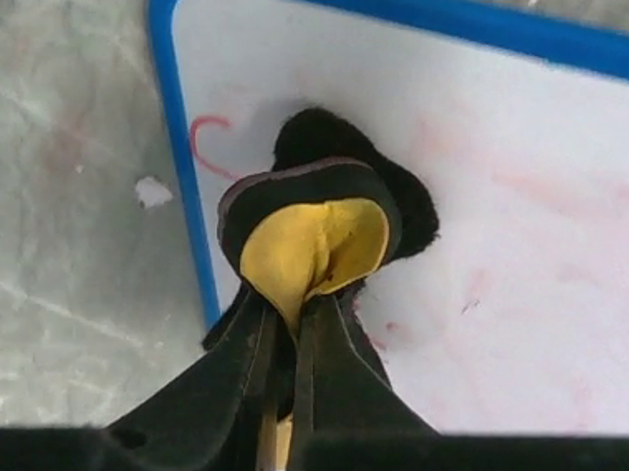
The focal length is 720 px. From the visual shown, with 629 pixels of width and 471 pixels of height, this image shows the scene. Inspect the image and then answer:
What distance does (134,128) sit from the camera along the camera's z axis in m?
0.173

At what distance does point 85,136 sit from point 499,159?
0.096 m

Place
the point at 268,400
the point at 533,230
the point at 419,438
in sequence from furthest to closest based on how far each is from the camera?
the point at 533,230
the point at 268,400
the point at 419,438

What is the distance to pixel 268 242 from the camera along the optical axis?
0.129m

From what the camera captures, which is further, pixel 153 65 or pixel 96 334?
pixel 96 334

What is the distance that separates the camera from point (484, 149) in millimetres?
139

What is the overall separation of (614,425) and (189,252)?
0.117 meters

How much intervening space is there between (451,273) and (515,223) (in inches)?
0.87

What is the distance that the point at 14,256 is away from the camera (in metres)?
0.188

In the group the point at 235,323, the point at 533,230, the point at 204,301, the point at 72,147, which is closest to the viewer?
the point at 235,323

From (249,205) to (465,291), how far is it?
0.194ft

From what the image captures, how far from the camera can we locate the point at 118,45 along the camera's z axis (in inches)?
6.21

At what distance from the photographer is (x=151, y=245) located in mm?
198

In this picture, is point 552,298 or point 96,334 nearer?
point 552,298

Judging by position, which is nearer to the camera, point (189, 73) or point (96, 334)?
point (189, 73)

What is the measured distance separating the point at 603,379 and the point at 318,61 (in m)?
0.090

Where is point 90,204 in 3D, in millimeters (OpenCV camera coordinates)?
(-57, -8, 184)

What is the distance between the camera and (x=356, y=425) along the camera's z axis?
78 millimetres

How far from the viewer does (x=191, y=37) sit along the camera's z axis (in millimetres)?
156

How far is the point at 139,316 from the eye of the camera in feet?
0.705

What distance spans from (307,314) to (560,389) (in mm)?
73

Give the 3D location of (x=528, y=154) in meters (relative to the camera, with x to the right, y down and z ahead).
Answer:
(0.040, -0.015, 0.134)

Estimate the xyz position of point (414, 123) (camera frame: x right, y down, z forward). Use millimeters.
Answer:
(20, -23, 143)
